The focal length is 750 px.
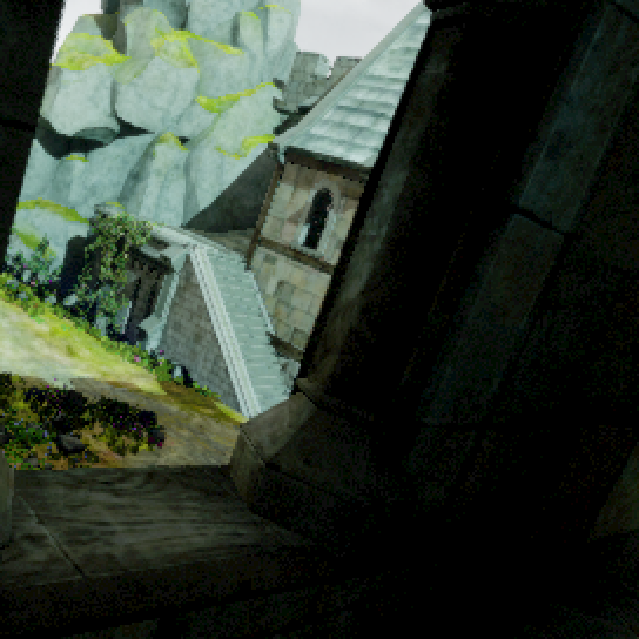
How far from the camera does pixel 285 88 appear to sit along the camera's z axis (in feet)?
106

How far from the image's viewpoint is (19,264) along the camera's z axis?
93.0 feet

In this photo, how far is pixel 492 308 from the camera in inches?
61.6

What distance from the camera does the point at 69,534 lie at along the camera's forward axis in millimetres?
1128

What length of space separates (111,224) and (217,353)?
6.67 meters

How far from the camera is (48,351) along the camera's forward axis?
20.5 meters

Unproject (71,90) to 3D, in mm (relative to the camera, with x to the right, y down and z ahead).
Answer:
(-9470, -8557, 27969)

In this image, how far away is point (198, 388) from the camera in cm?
2261

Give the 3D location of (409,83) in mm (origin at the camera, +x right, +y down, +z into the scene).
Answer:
(158, -458, 1607)

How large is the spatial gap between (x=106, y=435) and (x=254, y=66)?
66.7ft

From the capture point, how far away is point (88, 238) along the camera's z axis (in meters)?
29.6

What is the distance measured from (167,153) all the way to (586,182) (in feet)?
95.6

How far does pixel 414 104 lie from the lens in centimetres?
152

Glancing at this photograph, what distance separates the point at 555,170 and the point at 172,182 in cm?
2921

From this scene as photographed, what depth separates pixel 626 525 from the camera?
2870 mm

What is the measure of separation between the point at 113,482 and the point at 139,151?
30022 mm

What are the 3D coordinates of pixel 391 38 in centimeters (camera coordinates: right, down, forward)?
(202, -918, 2701)
